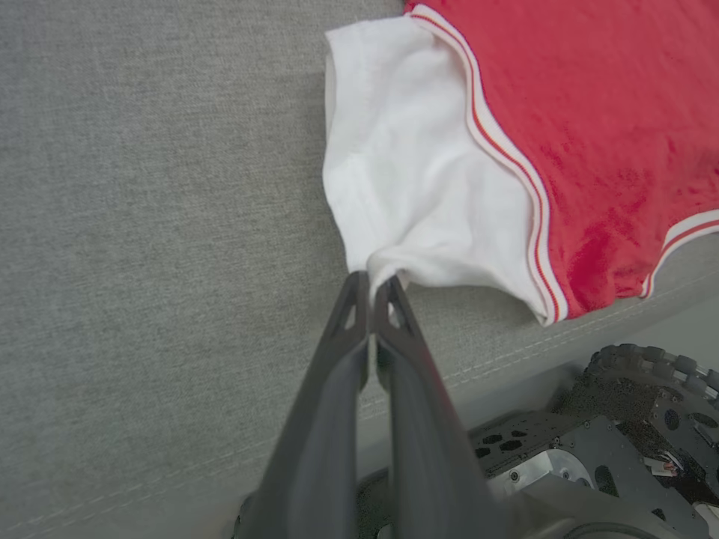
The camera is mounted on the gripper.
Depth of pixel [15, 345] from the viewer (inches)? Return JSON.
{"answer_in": 4.5}
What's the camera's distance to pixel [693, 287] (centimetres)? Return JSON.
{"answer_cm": 23.0}
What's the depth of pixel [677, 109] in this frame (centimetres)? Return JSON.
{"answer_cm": 21.7}
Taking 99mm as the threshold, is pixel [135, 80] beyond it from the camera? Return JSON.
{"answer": true}
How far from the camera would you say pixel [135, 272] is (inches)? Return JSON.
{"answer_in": 5.0}
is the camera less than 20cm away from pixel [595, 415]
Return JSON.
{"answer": false}
